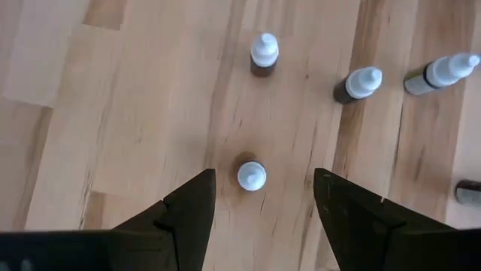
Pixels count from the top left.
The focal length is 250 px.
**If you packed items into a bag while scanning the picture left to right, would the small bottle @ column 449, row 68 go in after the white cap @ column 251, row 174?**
yes

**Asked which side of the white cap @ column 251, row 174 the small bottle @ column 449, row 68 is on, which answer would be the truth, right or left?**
right

